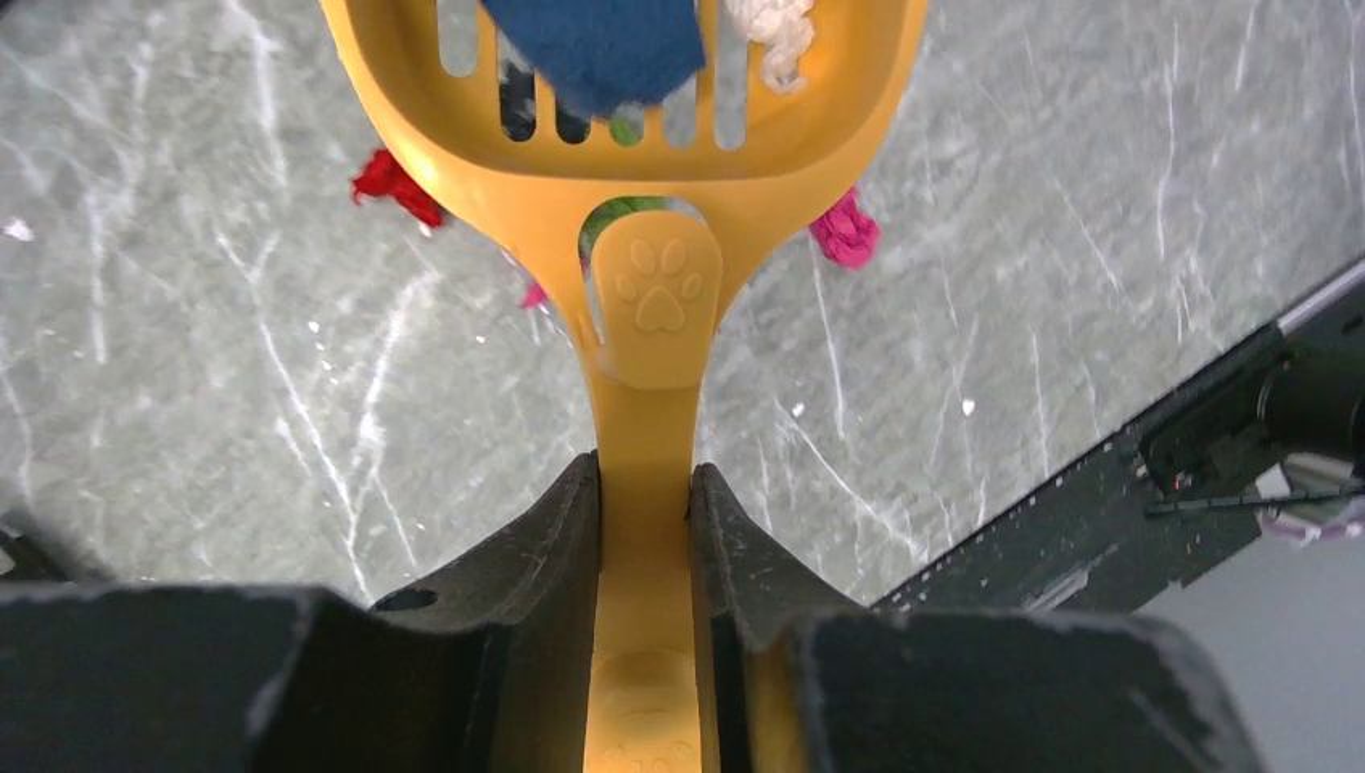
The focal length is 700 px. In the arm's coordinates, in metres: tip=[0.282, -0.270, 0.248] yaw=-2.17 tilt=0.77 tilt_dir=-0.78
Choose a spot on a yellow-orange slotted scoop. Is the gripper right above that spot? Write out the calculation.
Yellow-orange slotted scoop: pixel (523, 189)
Spot straight below the gripper: (652, 472)
Error right in the image ≈ -0.025 m
Error up in the image ≈ 0.057 m
Image right, in the arm's axes = (cos(yaw), sin(yaw)) = (cos(-2.17), sin(-2.17)) = (-0.564, -0.826)
Image up, in the arm's axes = (-sin(yaw), cos(yaw)) = (0.826, -0.564)
Move = error right * image right + error up * image up = -0.025 * (-0.564, -0.826) + 0.057 * (0.826, -0.564) = (0.061, -0.011) m
Goal = tip + move = (0.282, -0.270) + (0.061, -0.011) = (0.343, -0.281) m
Length of the move = sqrt(0.061^2 + (-0.011)^2) = 0.062 m
Lined up (within 0.02 m)? 0.062 >= 0.02, so no
